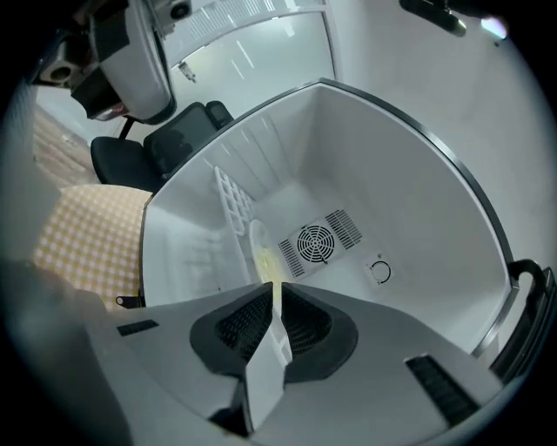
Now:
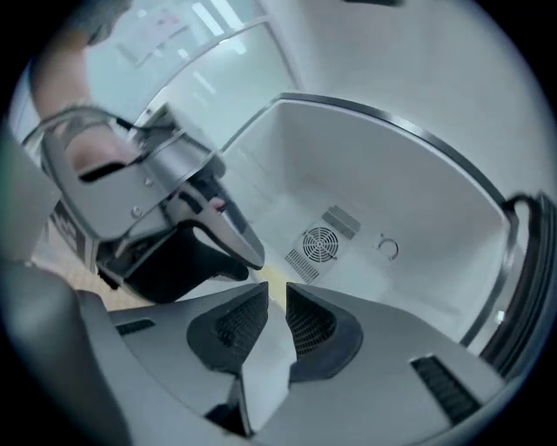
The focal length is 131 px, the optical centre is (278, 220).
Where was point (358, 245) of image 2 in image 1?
[352, 257]
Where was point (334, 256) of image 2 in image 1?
[325, 260]
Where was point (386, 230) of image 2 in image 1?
[385, 251]
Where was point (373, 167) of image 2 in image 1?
[396, 180]
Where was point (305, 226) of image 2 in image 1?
[306, 221]
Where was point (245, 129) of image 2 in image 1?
[276, 101]
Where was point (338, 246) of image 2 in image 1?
[332, 251]
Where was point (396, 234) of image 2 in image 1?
[392, 259]
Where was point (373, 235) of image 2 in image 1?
[370, 252]
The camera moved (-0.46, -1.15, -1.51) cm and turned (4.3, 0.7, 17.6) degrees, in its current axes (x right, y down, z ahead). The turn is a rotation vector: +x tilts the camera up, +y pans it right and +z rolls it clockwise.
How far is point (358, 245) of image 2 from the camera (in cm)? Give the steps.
In image 1: (352, 257)
Lens distortion: too large to triangulate
Estimated depth ≈ 26.2 cm
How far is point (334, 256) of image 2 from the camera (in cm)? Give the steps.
In image 1: (325, 260)
Lens distortion: small
Corrected for the turn = (325, 260) rotated by (-4.3, -0.7, -17.6) degrees = (336, 254)
Parallax in x = 336 - 334 = 2 px, too small to triangulate
Estimated depth ≈ 27.6 cm
